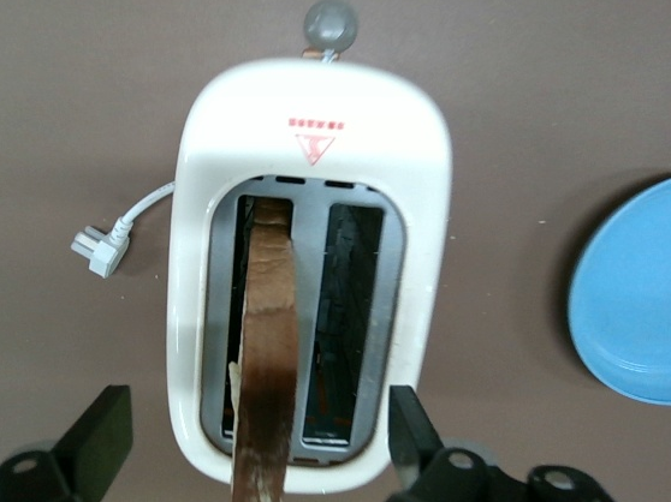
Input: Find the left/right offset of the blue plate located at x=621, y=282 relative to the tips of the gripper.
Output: 282 millimetres to the right
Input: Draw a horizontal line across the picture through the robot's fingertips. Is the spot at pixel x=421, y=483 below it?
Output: yes
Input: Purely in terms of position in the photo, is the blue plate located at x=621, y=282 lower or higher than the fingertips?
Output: higher
